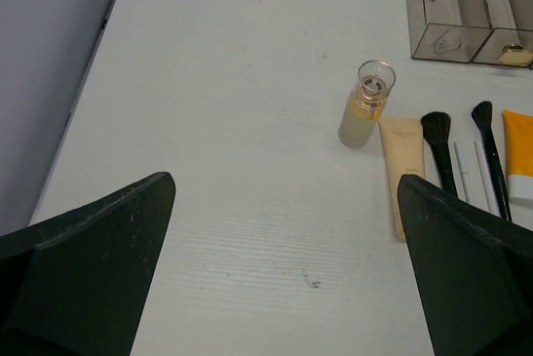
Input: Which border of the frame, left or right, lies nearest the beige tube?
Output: Right.
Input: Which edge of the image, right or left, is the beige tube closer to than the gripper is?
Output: Right.
